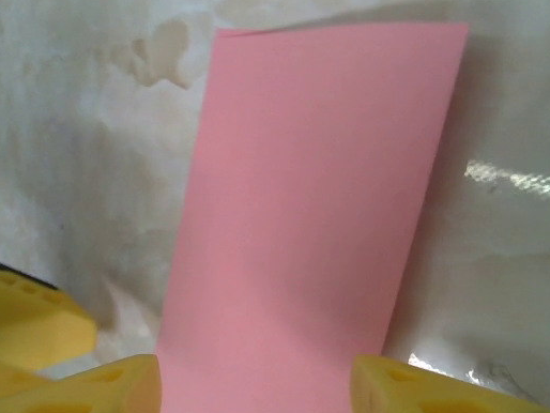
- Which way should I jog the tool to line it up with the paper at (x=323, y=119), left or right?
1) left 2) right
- 2
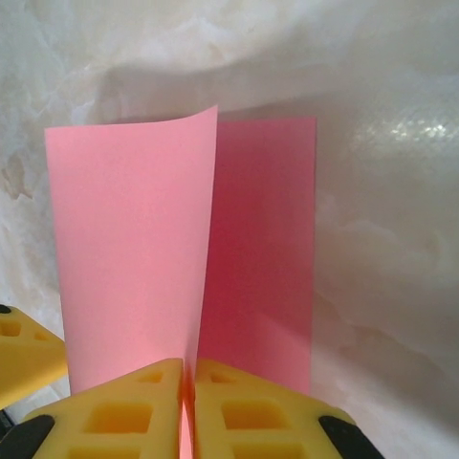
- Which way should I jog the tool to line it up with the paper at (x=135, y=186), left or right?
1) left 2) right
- 1
